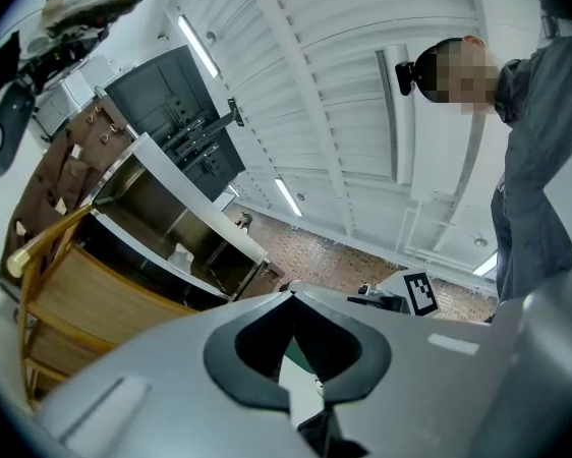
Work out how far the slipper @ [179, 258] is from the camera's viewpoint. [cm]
64
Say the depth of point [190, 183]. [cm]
50
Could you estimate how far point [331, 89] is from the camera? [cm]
137
